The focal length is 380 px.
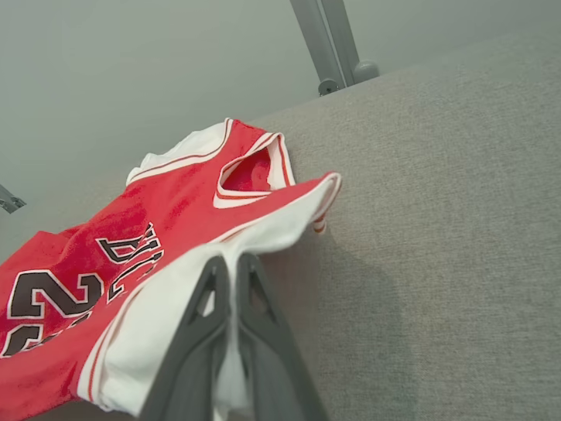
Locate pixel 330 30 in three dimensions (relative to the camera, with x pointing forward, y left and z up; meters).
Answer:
(0.667, -0.080, 0.299)

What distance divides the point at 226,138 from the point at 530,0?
52.0cm

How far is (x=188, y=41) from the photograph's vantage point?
684 millimetres

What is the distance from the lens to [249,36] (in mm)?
674

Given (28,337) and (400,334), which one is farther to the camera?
(28,337)

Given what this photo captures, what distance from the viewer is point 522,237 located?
23.7 cm

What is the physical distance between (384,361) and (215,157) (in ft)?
0.806

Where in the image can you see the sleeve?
(179, 290)

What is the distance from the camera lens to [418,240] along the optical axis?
0.257 metres

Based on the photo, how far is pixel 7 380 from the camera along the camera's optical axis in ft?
0.605

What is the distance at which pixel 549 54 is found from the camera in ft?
1.129

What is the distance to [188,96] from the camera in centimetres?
76.1

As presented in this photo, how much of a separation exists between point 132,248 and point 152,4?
502mm

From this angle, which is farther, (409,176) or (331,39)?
(331,39)

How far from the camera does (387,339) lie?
0.221 meters

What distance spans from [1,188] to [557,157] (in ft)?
4.097

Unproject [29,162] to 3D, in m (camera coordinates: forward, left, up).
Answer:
(0.933, 0.672, 0.135)

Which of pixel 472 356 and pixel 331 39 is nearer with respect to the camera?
pixel 472 356
